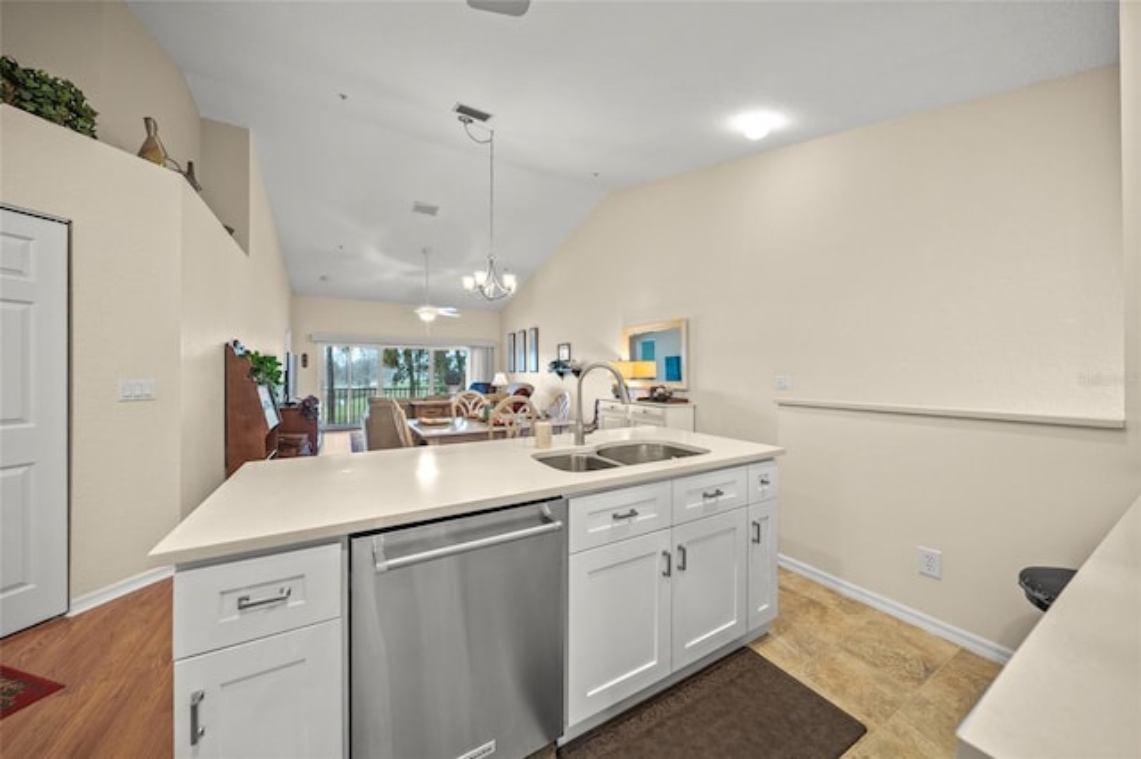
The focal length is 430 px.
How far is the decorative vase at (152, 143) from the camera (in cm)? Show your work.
Edge pixels: (153, 117), (146, 160)
Physical size ≈ 25.9 cm
Size in the image = √((153 − 146)² + (160 − 117)²) = 44 px
Depth = focal length × physical size / size in the image = 430 × 25.9 / 44 = 253.1 cm
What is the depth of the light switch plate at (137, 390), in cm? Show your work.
Edge pixels: (118, 391), (156, 389)
Physical size ≈ 20.2 cm
Size in the image = √((156 − 118)² + (391 − 389)²) = 38 px
Depth = focal length × physical size / size in the image = 430 × 20.2 / 38 = 228.6 cm
